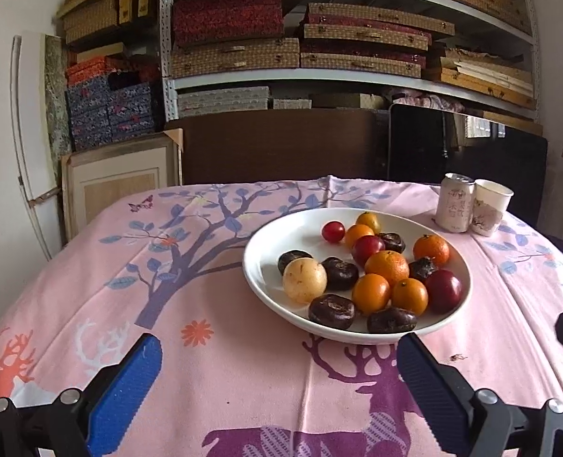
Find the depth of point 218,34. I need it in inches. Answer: About 36.2in.
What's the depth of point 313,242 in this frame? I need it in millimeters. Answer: About 382mm.
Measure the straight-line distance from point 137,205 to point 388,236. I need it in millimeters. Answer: About 496mm.
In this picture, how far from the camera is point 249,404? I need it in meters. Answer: About 0.183m.
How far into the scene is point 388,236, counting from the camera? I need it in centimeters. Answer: About 35.5cm.
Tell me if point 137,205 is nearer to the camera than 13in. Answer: Nope.
